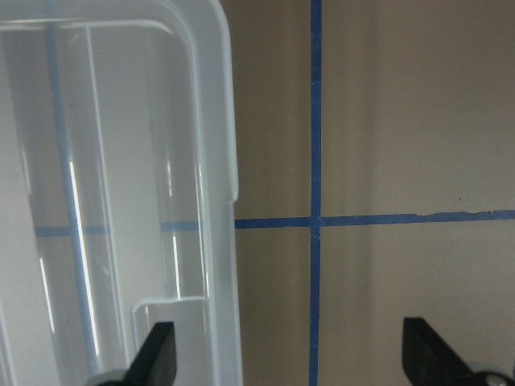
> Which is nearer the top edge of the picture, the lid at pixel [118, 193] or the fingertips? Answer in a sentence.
The lid at pixel [118, 193] is closer to the top edge than the fingertips.
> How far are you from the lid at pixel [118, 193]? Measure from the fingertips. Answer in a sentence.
The lid at pixel [118, 193] lies roughly 25.8 cm from the fingertips.
